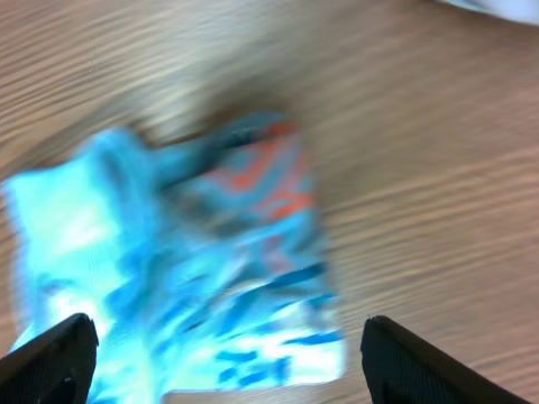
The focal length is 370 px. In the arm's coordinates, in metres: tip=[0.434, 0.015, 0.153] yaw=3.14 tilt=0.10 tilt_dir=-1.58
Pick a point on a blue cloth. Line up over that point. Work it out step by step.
Blue cloth: at (170, 237)
Going straight down, the gripper lands at: (229, 176)
Error right in the image ≈ -0.038 m
Error up in the image ≈ -0.036 m
Image right, in the arm's axes = (cos(yaw), sin(yaw)) = (cos(3.14), sin(3.14)) = (-1.000, 0.002)
Image up, in the arm's axes = (-sin(yaw), cos(yaw)) = (-0.002, -1.000)
Move = error right × image right + error up × image up = -0.038 × (-1.000, 0.002) + (-0.036) × (-0.002, -1.000) = (0.038, 0.036) m
New position = tip + move = (0.434, 0.015) + (0.038, 0.036) = (0.472, 0.051) m
Distance to move = √(0.038² + 0.036²) = 0.052 m
Lined up to begin with (within 0.02 m)? 0.052 ≥ 0.02, so no
